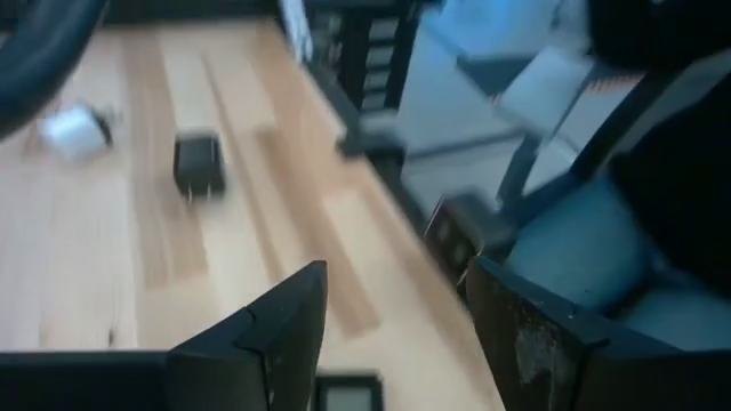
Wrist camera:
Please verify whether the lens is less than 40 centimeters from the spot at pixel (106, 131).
Yep.

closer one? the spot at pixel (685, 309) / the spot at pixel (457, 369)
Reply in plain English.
Closer: the spot at pixel (457, 369)

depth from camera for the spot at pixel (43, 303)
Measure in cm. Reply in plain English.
Depth: 21.1 centimeters.

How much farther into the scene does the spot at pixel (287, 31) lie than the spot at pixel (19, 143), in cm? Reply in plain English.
The gap is 19.1 centimeters.

